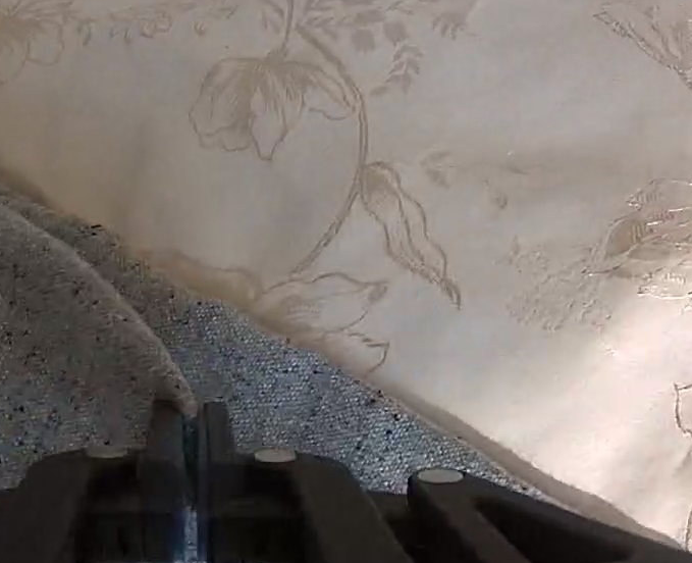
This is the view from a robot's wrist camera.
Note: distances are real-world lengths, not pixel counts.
Going straight from pixel <271, 465> to pixel <642, 553> covers 5.2 cm.
Measured from the camera, the closer of pixel <305, 405> and pixel <271, 465> is pixel <271, 465>.
The range from the camera to pixel <310, 502> is 9.0 cm.
Compared with pixel <642, 553>, pixel <626, 42> is farther from the lens by 18.6 cm.
